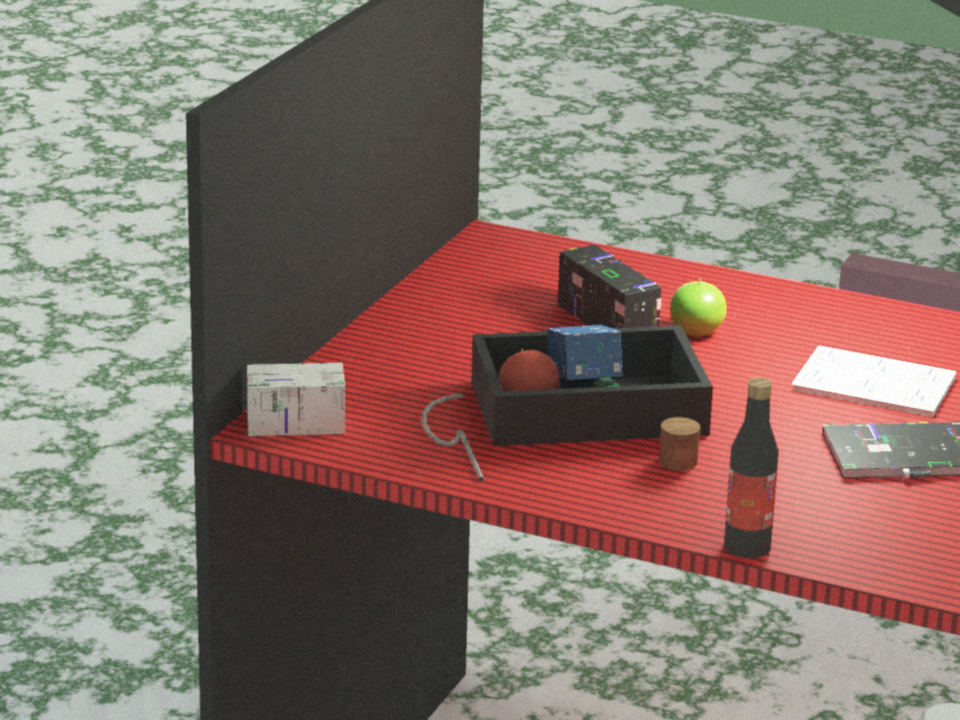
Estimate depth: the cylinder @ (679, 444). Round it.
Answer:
12ft
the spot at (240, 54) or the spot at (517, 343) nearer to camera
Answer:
The spot at (517, 343)
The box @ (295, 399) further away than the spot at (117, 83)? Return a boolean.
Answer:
False
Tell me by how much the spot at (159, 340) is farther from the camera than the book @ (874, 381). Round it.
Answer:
7ft
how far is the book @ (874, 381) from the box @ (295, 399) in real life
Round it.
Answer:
3ft
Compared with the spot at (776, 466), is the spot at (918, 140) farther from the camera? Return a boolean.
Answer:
True
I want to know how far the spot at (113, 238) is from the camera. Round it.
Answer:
21ft
